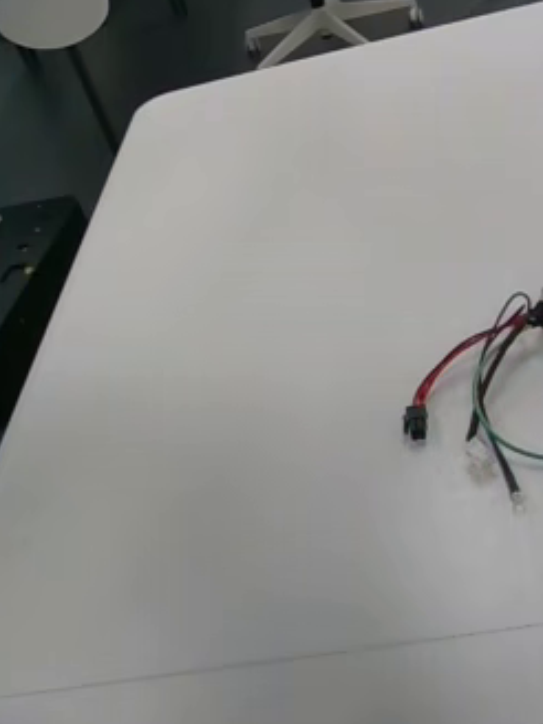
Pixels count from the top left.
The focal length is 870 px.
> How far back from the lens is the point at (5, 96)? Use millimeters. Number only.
3578
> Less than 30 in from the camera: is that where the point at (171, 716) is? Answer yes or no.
yes
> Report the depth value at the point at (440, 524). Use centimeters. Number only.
55.7
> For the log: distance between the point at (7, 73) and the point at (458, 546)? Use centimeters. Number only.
377.7
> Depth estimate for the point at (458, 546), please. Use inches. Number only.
21.4
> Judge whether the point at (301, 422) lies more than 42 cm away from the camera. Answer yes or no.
yes
